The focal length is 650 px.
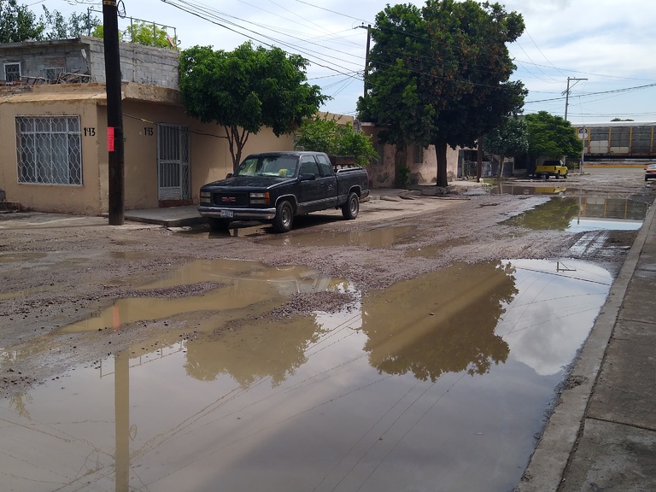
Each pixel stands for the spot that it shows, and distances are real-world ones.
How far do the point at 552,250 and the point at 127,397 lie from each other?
9.18 metres

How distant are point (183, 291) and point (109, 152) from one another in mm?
7507

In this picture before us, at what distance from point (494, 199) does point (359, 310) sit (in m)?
20.4

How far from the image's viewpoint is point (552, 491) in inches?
135

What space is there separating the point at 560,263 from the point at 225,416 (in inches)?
305

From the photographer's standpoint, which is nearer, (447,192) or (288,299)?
(288,299)

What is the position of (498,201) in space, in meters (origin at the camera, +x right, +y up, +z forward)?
(6.70, 1.77, 25.68)

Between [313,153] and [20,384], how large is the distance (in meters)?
12.0

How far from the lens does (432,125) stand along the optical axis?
30716 millimetres

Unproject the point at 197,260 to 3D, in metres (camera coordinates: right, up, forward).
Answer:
(-2.13, -0.24, 10.59)

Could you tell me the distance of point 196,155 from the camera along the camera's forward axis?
19.8 m

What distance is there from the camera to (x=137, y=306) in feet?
24.5

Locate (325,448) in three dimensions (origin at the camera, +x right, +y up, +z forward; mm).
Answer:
(-20, -1284, 4129)

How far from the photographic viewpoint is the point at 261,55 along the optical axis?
1744 cm

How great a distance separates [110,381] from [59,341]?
48.3 inches

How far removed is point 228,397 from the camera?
4911 millimetres

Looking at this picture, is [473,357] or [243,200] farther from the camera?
[243,200]

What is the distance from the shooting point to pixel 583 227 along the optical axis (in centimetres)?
1577

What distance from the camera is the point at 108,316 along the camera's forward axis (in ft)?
22.9

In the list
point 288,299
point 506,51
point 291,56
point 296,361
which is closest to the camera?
point 296,361

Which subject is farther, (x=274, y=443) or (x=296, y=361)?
(x=296, y=361)

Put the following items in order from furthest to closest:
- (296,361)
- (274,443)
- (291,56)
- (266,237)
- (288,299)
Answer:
1. (291,56)
2. (266,237)
3. (288,299)
4. (296,361)
5. (274,443)

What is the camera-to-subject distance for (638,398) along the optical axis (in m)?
4.68
